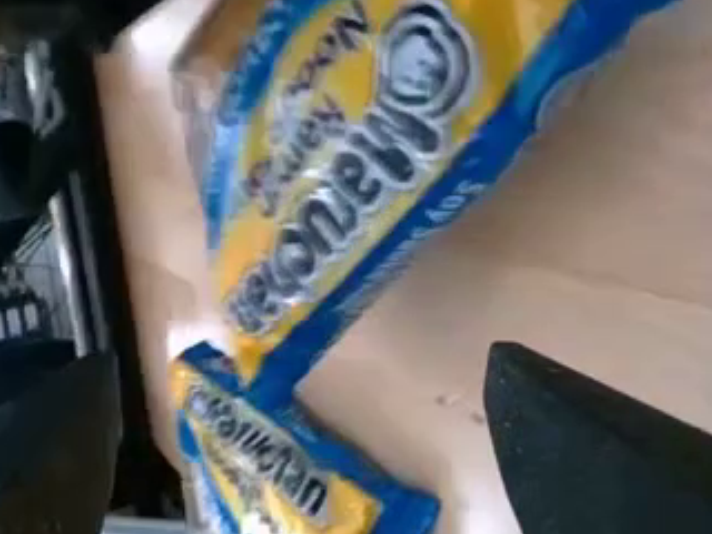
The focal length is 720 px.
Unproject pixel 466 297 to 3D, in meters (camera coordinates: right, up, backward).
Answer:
(0.027, -0.008, -0.189)

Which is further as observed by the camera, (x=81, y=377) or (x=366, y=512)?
(x=366, y=512)

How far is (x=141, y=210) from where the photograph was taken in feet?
1.25

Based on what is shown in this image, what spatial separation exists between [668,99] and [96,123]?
349 millimetres

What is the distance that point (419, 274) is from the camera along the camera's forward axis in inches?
7.97

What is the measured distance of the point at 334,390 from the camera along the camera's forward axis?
0.25 metres

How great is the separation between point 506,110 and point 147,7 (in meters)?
0.10

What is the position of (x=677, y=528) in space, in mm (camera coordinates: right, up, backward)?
(30, -25, -73)

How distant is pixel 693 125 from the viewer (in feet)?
0.44

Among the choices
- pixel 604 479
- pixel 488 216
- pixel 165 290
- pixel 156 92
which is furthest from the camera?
pixel 165 290

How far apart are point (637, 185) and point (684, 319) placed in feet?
0.09

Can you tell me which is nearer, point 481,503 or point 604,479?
point 604,479

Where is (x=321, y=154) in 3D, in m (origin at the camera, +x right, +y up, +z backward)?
(-0.009, 0.026, -0.169)

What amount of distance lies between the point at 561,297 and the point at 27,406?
0.388ft

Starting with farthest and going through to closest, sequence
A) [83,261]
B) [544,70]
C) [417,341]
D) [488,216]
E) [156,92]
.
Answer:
[83,261], [156,92], [417,341], [488,216], [544,70]

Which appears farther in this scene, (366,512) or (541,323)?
(366,512)

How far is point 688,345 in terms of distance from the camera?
143 mm

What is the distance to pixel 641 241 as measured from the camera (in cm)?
14.6

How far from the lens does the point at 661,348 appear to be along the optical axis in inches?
5.83

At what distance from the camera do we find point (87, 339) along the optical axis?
1.478 feet

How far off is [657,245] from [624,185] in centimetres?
1.3

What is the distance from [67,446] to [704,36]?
11.7 cm

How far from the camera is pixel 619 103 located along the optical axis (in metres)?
0.14
